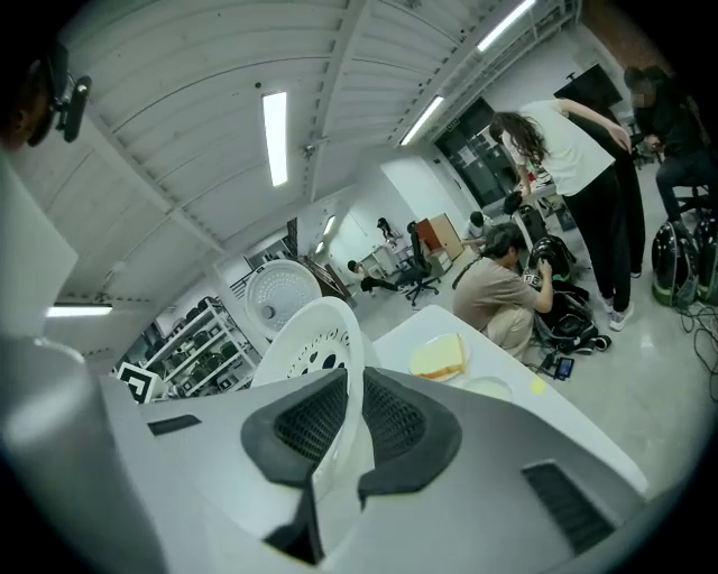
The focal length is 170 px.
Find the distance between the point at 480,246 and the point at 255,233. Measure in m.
3.94m
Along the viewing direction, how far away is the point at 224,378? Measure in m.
2.20m
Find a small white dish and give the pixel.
487,386
